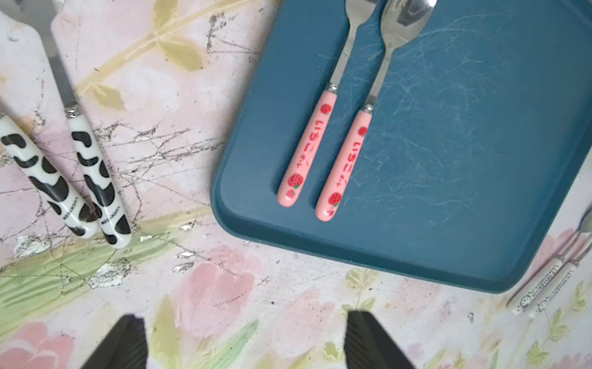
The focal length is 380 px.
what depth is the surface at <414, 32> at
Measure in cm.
Somewhere near 26.8 cm.
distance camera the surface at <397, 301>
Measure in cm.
Its depth is about 40.0 cm.
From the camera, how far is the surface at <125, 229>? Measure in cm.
The camera is 22.6 cm from the surface at <125, 229>.
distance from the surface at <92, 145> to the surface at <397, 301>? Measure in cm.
approx 31.2 cm
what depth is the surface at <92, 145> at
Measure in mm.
It's roughly 201 mm from the lens.
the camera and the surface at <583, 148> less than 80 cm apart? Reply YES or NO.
YES.
